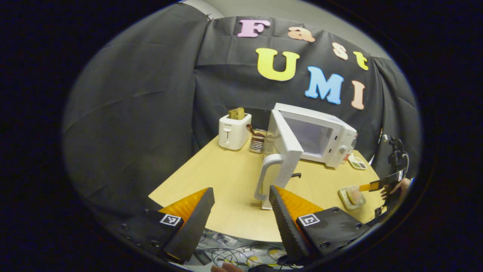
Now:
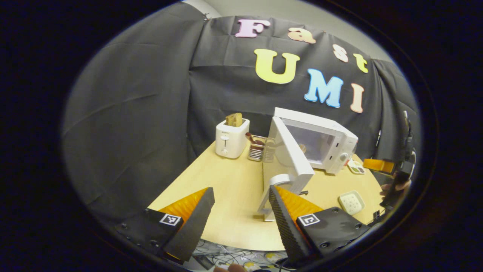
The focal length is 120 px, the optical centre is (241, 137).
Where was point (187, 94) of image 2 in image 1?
[192, 91]
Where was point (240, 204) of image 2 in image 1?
[239, 192]
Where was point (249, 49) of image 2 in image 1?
[251, 48]
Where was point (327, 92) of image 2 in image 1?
[327, 89]
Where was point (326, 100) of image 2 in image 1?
[326, 96]
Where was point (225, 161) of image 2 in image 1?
[227, 153]
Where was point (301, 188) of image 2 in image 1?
[293, 168]
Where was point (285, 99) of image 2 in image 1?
[286, 96]
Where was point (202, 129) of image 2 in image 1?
[207, 123]
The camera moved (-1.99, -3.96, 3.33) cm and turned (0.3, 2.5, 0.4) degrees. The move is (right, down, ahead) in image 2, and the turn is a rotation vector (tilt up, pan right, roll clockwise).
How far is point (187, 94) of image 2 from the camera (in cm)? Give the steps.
Match in image 1: (192, 91)
Lens distortion: too large to triangulate
Depth ~ 82.4 cm
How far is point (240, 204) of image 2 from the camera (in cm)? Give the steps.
Match in image 1: (239, 192)
Lens distortion: too large to triangulate
Depth ~ 35.7 cm
